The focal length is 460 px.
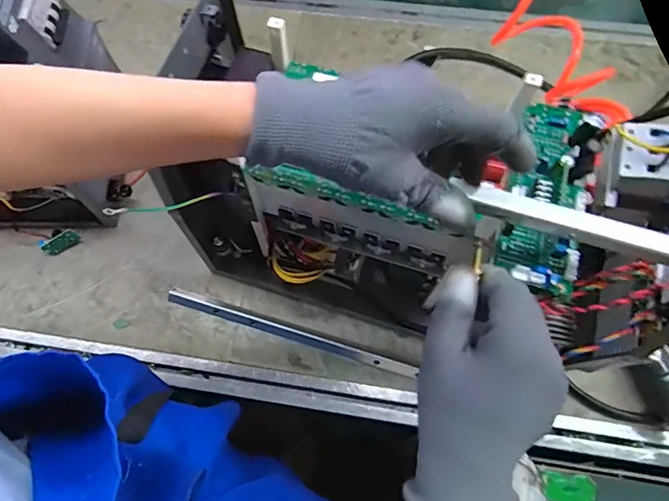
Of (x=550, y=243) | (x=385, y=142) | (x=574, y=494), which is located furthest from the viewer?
(x=574, y=494)

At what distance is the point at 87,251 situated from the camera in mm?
641

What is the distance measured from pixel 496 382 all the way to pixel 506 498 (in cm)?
6.7

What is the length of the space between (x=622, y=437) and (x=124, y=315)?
0.644 meters

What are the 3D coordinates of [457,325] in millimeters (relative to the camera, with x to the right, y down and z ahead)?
(72, 44, 278)

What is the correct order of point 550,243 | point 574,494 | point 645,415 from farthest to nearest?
point 645,415 → point 574,494 → point 550,243

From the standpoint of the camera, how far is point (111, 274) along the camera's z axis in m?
0.623

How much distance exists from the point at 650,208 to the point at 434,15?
548 mm

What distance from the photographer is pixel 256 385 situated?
0.582 m

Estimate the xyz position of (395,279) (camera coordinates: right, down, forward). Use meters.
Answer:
(0.079, 0.039, 0.618)

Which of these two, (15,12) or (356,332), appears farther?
(356,332)

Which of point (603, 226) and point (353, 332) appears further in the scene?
point (353, 332)

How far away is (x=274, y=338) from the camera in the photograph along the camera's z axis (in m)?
0.601

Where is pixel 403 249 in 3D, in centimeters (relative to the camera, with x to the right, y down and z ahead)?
(7.0, -0.1, 48.3)

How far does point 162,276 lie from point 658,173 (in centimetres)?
55.8

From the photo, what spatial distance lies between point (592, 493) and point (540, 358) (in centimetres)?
38.5

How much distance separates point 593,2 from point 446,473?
3.074ft

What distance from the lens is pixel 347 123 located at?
244 mm

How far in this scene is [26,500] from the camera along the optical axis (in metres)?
0.224

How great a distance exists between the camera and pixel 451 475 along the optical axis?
0.255 metres

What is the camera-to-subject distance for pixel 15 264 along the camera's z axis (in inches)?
24.46

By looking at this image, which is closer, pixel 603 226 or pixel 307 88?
pixel 307 88

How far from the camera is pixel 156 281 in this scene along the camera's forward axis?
623 mm
